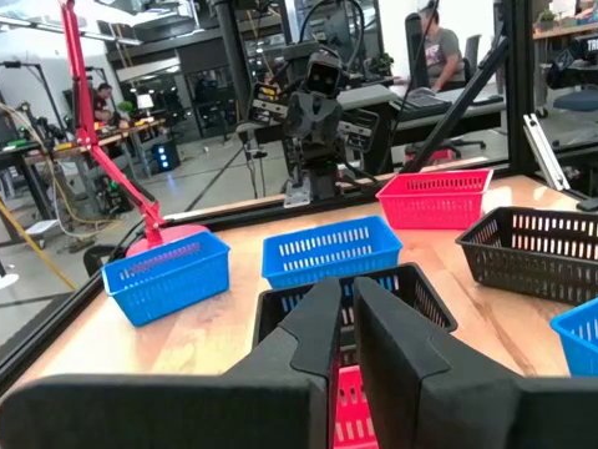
Query: Would turning the camera left reduce the error in centring the black basket at (582, 241)?
Result: no
Query: Is it false that the black basket at (582, 241) sits right of the photo's centre?
Result: no
